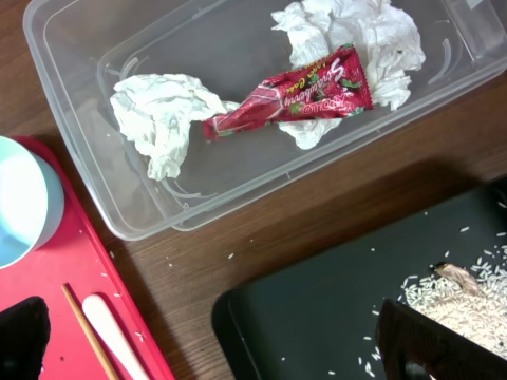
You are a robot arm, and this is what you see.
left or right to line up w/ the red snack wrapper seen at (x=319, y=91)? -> right
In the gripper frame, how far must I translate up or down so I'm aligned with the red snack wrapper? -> up by 1.1 in
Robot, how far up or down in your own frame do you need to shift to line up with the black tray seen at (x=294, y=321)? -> down by 6.2 in
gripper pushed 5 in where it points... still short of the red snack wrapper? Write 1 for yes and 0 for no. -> 1
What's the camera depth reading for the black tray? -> 11.8 in
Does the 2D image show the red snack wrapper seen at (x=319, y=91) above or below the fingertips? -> above
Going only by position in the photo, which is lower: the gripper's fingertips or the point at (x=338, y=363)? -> the point at (x=338, y=363)
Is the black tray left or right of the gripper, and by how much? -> right by 2.8 in
